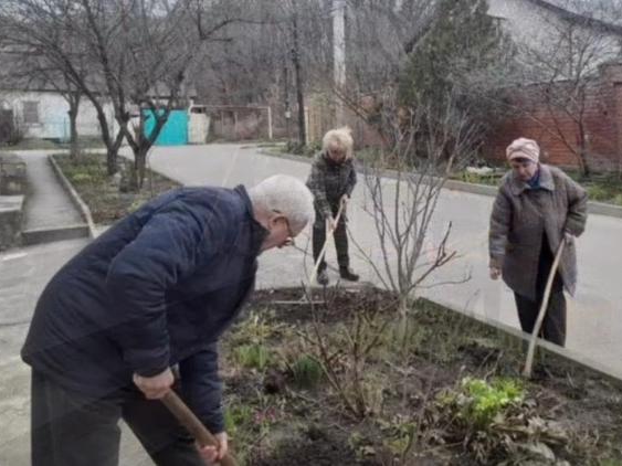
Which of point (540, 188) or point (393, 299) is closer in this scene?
point (540, 188)

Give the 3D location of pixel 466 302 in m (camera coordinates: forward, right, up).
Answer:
(6.14, 1.38, -0.61)

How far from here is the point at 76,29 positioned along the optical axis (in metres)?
12.3

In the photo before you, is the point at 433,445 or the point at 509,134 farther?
the point at 509,134

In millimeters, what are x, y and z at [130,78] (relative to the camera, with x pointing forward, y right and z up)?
(13191, -3355, 2875)

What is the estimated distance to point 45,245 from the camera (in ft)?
31.9

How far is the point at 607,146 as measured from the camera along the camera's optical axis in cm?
1388

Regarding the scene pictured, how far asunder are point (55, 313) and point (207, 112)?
39.1 m

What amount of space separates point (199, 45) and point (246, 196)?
40.0 feet

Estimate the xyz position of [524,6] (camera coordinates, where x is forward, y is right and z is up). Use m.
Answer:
(27.54, 8.47, 9.02)

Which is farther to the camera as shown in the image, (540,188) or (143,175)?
(143,175)

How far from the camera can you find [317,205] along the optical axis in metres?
6.48

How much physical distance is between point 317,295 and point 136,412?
10.8ft

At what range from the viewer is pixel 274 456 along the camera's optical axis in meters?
3.04

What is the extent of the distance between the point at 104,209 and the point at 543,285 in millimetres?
8944

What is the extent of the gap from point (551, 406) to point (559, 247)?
40.8 inches

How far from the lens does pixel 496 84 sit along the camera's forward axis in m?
15.5

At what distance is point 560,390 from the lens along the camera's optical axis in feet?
12.1

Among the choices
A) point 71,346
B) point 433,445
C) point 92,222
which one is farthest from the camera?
point 92,222

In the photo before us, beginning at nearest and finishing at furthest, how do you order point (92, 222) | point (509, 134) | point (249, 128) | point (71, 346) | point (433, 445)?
point (71, 346)
point (433, 445)
point (92, 222)
point (509, 134)
point (249, 128)

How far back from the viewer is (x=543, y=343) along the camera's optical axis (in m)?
4.12

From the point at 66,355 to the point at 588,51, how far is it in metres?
14.1

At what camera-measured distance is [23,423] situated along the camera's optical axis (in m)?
3.79
